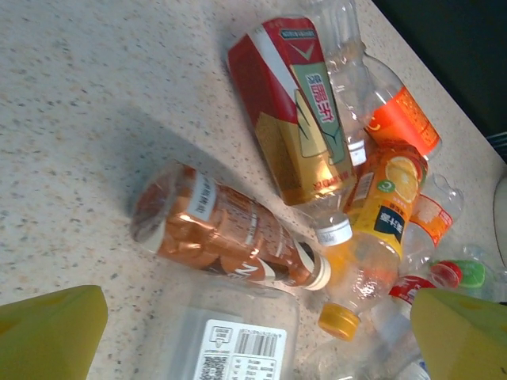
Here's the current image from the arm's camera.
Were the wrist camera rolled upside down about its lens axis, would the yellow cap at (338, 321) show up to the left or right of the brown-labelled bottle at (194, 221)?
left
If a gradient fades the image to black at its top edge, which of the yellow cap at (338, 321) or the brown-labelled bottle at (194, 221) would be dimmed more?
the brown-labelled bottle
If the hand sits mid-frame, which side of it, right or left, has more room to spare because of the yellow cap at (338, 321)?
left
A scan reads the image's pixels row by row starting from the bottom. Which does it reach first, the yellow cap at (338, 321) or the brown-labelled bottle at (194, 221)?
the yellow cap
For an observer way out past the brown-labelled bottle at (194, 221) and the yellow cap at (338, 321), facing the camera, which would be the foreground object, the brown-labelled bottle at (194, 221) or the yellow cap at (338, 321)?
the yellow cap
